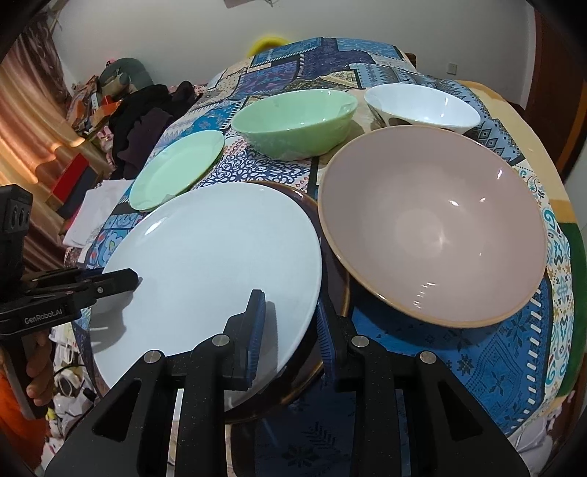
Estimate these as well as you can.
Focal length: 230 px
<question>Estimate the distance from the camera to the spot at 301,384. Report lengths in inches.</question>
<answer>3.8 inches</answer>
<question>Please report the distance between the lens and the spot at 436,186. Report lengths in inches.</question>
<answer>5.8 inches</answer>
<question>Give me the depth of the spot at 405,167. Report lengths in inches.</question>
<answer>6.0 inches</answer>
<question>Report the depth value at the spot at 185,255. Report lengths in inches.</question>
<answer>6.2 inches</answer>
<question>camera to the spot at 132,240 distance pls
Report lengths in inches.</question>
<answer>6.8 inches</answer>
